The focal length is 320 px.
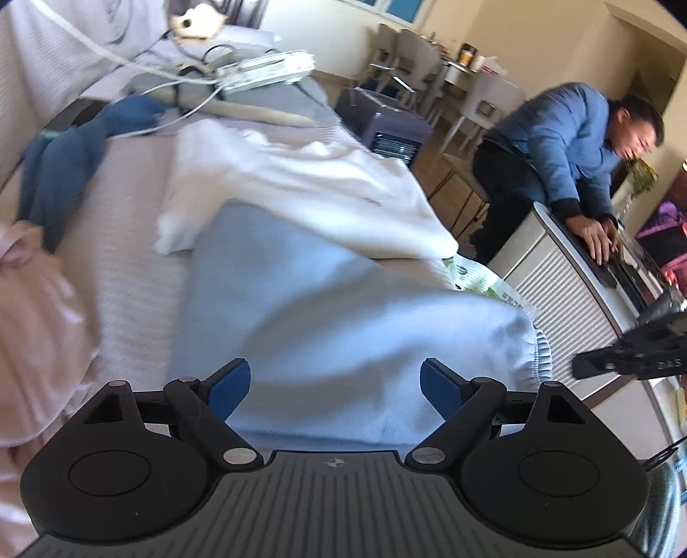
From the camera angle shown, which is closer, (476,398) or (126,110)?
(476,398)

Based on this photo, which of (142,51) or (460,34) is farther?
(460,34)

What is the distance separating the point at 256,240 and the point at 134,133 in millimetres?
321

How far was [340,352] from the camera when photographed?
0.213 meters

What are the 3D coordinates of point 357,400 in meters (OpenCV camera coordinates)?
(0.013, 0.073, 0.204)

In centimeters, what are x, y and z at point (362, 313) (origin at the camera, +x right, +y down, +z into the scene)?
(1.8, 1.7, 22.6)

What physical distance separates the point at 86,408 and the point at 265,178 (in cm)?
28.7

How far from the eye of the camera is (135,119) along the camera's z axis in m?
0.367

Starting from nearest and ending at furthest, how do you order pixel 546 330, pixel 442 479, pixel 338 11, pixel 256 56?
pixel 442 479 → pixel 256 56 → pixel 546 330 → pixel 338 11

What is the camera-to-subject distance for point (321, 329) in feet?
0.708

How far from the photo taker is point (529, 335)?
0.272 meters

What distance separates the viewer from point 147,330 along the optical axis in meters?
0.223

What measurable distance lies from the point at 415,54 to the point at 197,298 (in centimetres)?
261.7

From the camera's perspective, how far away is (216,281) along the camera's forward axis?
0.206m

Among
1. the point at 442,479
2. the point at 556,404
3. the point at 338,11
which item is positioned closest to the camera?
the point at 442,479

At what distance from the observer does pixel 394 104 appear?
2.954 feet

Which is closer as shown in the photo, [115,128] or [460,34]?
[115,128]

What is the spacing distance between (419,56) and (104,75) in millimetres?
2291

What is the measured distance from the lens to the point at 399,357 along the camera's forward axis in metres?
0.230

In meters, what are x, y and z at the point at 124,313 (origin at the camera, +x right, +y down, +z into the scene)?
(-0.173, 0.020, 0.220)

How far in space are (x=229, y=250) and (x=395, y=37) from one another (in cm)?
285.5

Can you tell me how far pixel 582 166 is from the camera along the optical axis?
0.824 meters

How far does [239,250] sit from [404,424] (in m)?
0.166
